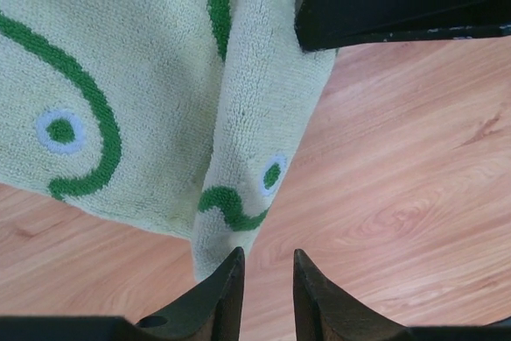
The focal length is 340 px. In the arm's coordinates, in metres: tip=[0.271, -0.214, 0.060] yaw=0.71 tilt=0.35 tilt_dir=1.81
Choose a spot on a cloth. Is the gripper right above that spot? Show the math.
Cloth: pixel (157, 116)
Where the gripper would land: (262, 235)
Offset right in the image: about -0.042 m
Offset up in the image: about 0.056 m
Image right, in the arm's axes = (cos(yaw), sin(yaw)) = (cos(0.71), sin(0.71)) = (0.758, 0.652)
Image up, in the arm's axes = (-sin(yaw), cos(yaw)) = (-0.652, 0.758)
Move = offset right * image right + offset up * image up = -0.042 * (0.758, 0.652) + 0.056 * (-0.652, 0.758) = (-0.068, 0.015) m
Target = tip + move = (0.271, -0.214) + (-0.068, 0.015) = (0.203, -0.199) m
Distance to move = sqrt((-0.068)^2 + 0.015^2) = 0.070 m
Lined up (within 0.02 m)? 0.070 >= 0.02, so no
